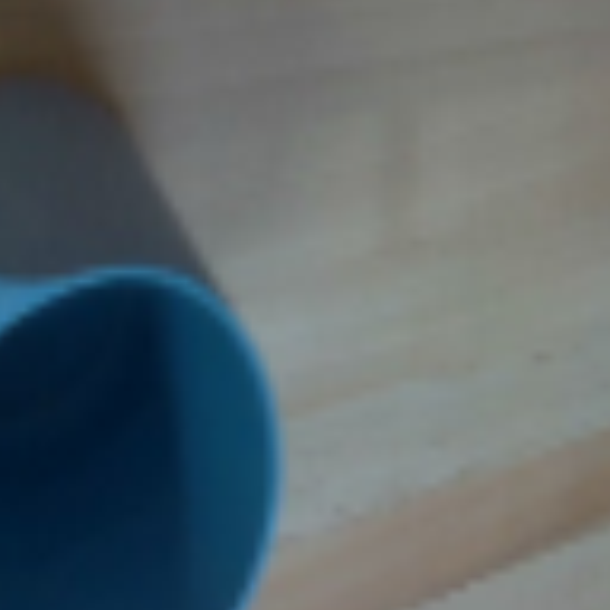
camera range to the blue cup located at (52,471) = 0.348 m
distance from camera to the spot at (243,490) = 0.297 m
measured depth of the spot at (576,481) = 0.454 m
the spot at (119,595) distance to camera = 0.308 m
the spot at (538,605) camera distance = 0.464 m
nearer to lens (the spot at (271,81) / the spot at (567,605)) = The spot at (271,81)
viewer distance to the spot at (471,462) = 0.430 m
